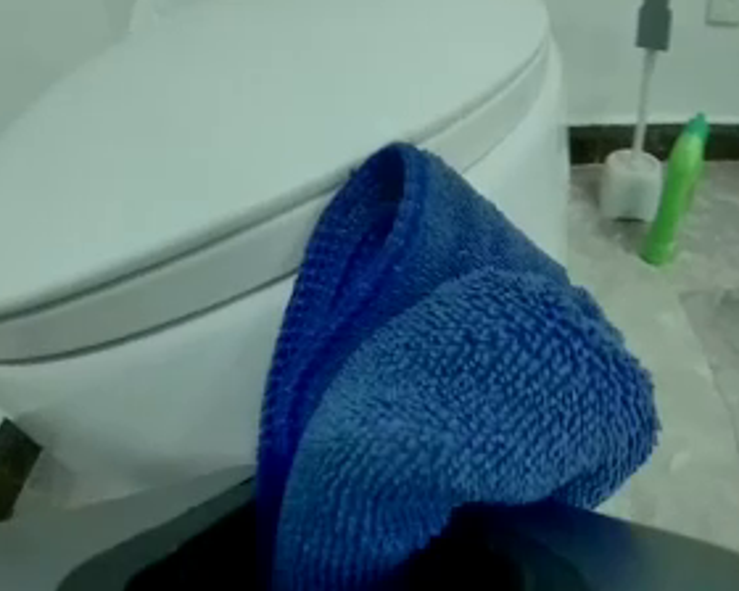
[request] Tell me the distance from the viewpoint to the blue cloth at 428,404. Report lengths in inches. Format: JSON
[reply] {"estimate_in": 3}
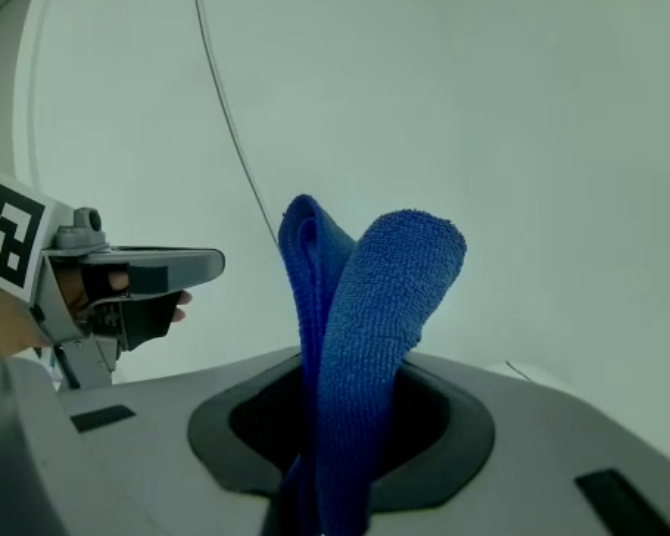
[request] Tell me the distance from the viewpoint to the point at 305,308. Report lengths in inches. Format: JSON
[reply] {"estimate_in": 4}
